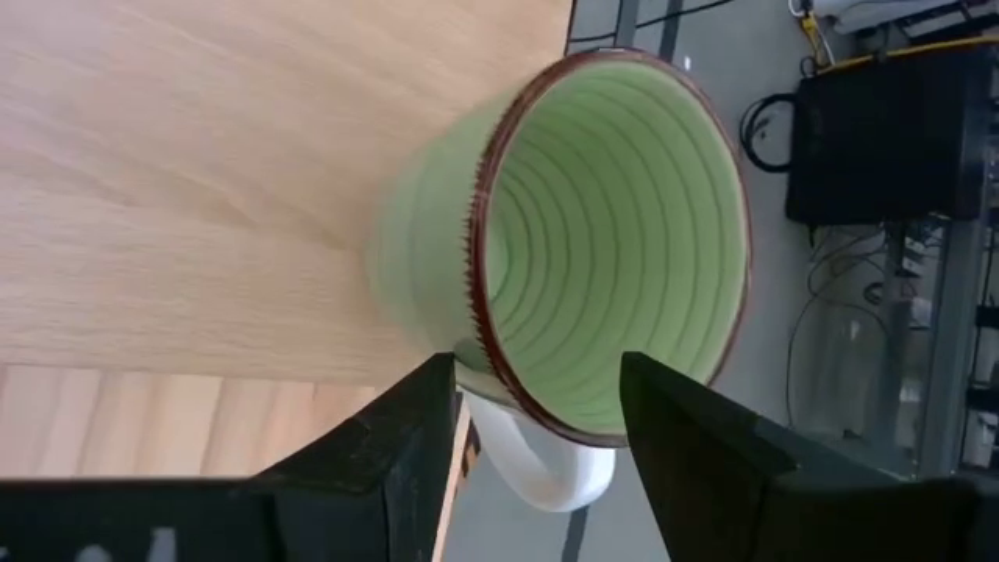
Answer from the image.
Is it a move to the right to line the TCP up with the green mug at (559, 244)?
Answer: Yes
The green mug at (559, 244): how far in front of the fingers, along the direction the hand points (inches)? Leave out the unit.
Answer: 2.9
